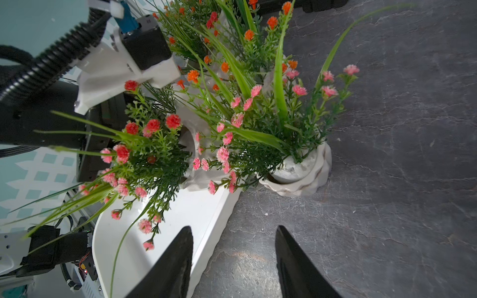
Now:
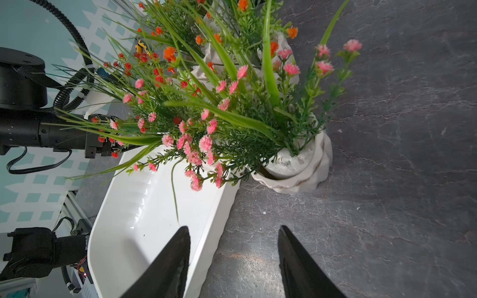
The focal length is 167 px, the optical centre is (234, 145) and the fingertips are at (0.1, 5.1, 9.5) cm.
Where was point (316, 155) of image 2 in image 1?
[318, 162]
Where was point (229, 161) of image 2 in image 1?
[241, 169]
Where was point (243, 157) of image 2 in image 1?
[254, 165]
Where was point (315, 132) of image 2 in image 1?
[317, 143]
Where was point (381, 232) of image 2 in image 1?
[375, 234]
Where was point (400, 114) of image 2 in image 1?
[394, 126]
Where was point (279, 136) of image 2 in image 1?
[285, 145]
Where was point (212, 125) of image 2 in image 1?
[228, 137]
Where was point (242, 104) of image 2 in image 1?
[253, 118]
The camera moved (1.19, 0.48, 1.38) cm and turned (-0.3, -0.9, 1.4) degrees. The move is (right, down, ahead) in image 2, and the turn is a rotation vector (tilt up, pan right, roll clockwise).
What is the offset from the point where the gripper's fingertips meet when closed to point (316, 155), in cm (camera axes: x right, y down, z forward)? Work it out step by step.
In image 1: (318, 162)
Lens distortion: small
With the camera's turn undone = (318, 162) rotated by (0.3, 0.9, -1.4) degrees = (322, 159)
Parallax in x = 322 - 316 = 6 px, too small to triangulate
Depth ≈ 14.4 cm
Right of the camera = (x - centre x) · depth / focal length = (316 - 234) · 14.4 / 167 = 7.1 cm
Down from the camera = (y - centre y) · depth / focal length = (155 - 145) · 14.4 / 167 = 0.9 cm
From the fingertips = (right, down, depth) - fingertips = (7.1, 0.9, 14.4) - (0.1, 5.1, 9.5) = (7.0, -4.2, 4.9) cm
If I closed now, would that point be between the fingertips? no
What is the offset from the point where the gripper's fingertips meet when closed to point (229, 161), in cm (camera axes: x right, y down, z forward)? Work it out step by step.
In image 1: (241, 169)
Lens distortion: small
With the camera's turn undone = (241, 169) rotated by (0.3, 0.9, -1.4) degrees = (244, 168)
Parallax in x = 244 - 229 = 15 px
Pixels from centre = 244 - 234 = 10 px
Depth = (focal length · move right - pixels from centre · move ahead) / parallax = (167 · 1.19 - 10 · 1.38) / 15 = (198.73 - 13.8) / 15 = 184.93 / 15 = 12.3 cm
Right of the camera = (x - centre x) · depth / focal length = (229 - 234) · 12.3 / 167 = -0.4 cm
Down from the camera = (y - centre y) · depth / focal length = (161 - 145) · 12.3 / 167 = 1.2 cm
From the fingertips = (right, down, depth) - fingertips = (-0.4, 1.2, 12.3) - (0.1, 5.1, 9.5) = (-0.5, -3.9, 2.8) cm
If I closed now, would that point be between the fingertips? no
